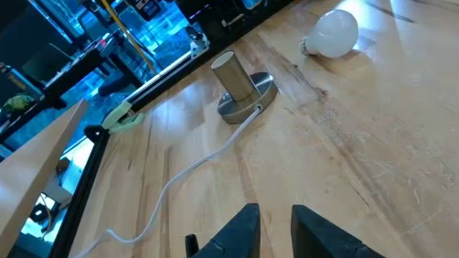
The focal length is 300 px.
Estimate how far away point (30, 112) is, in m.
2.018
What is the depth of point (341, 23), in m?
0.374
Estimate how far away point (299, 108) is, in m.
0.376
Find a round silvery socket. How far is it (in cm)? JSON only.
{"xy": [241, 86], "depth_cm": 41.8}
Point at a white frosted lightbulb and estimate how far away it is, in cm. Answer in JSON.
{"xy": [333, 35], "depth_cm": 38.1}
